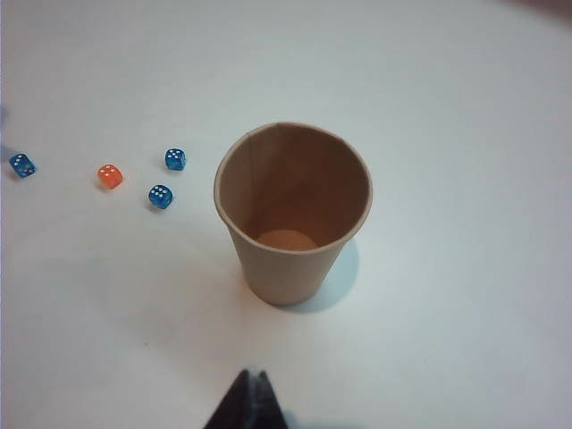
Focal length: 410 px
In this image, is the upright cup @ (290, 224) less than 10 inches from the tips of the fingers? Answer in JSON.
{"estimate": true}

